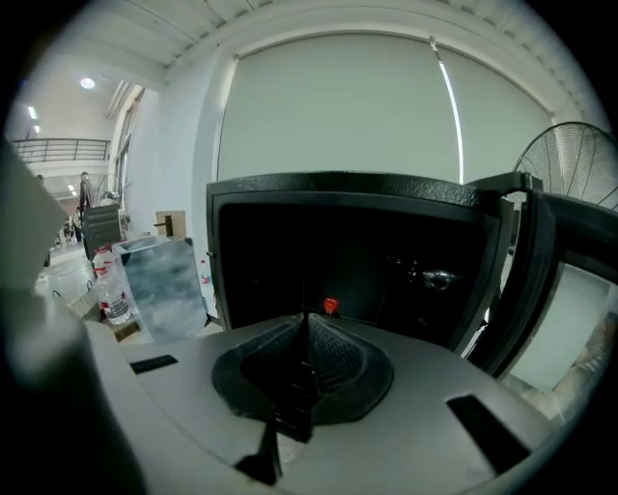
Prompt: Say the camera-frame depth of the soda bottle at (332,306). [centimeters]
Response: 31.5cm

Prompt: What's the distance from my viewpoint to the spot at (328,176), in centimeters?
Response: 13.0cm

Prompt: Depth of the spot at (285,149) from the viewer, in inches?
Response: 34.5in

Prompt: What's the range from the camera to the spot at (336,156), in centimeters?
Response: 80.3cm

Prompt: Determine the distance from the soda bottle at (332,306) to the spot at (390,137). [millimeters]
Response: 959mm

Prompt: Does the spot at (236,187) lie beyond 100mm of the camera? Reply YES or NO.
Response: YES

